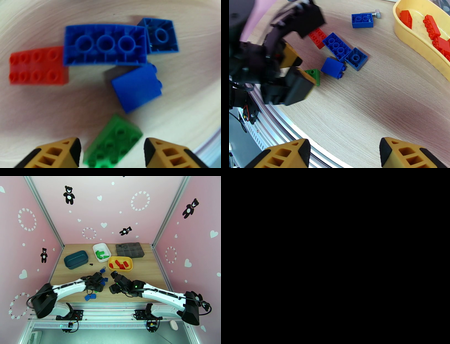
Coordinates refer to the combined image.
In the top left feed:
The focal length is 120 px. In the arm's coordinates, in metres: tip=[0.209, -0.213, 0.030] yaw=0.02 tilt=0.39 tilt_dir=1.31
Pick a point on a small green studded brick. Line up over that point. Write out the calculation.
Small green studded brick: at (113, 142)
Where the gripper would land: (113, 142)
Gap right in the image ≈ 0.000 m
Gap up in the image ≈ 0.000 m
Image right, in the arm's axes = (cos(yaw), sin(yaw)) = (cos(0.02), sin(0.02)) = (1.000, 0.020)
Image up, in the arm's axes = (-sin(yaw), cos(yaw)) = (-0.020, 1.000)
Move = gap right * image right + gap up * image up = 0.000 * (1.000, 0.020) + 0.000 * (-0.020, 1.000) = (0.000, 0.000) m
Target = tip + move = (0.209, -0.213) + (0.000, 0.000) = (0.209, -0.213) m
Distance to move = sqrt(0.000^2 + 0.000^2) = 0.000 m
Lined up already (within 0.02 m)? 0.000 < 0.02, so yes
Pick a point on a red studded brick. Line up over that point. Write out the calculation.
Red studded brick: at (37, 66)
Where the gripper would land: (113, 142)
Gap right in the image ≈ -0.064 m
Gap up in the image ≈ 0.064 m
Image right, in the arm's axes = (cos(yaw), sin(yaw)) = (cos(0.02), sin(0.02)) = (1.000, 0.020)
Image up, in the arm's axes = (-sin(yaw), cos(yaw)) = (-0.020, 1.000)
Move = gap right * image right + gap up * image up = -0.064 * (1.000, 0.020) + 0.064 * (-0.020, 1.000) = (-0.065, 0.063) m
Target = tip + move = (0.209, -0.213) + (-0.065, 0.063) = (0.144, -0.150) m
Distance to move = sqrt((-0.065)^2 + 0.063^2) = 0.091 m
Lined up already (within 0.02 m)? 0.091 >= 0.02, so no
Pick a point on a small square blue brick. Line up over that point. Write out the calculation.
Small square blue brick: at (161, 36)
Where the gripper would land: (113, 142)
Gap right in the image ≈ 0.043 m
Gap up in the image ≈ 0.093 m
Image right, in the arm's axes = (cos(yaw), sin(yaw)) = (cos(0.02), sin(0.02)) = (1.000, 0.020)
Image up, in the arm's axes = (-sin(yaw), cos(yaw)) = (-0.020, 1.000)
Move = gap right * image right + gap up * image up = 0.043 * (1.000, 0.020) + 0.093 * (-0.020, 1.000) = (0.041, 0.094) m
Target = tip + move = (0.209, -0.213) + (0.041, 0.094) = (0.250, -0.119) m
Distance to move = sqrt(0.041^2 + 0.094^2) = 0.103 m
Lined up already (within 0.02 m)? 0.103 >= 0.02, so no
